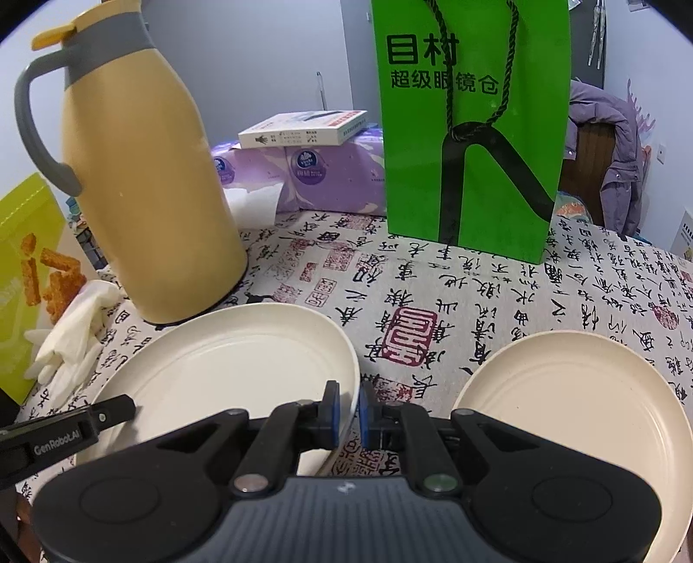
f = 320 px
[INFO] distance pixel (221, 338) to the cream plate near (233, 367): 0.031 m.
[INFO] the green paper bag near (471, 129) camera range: 0.235 m.
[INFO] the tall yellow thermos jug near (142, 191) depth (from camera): 0.201 m.
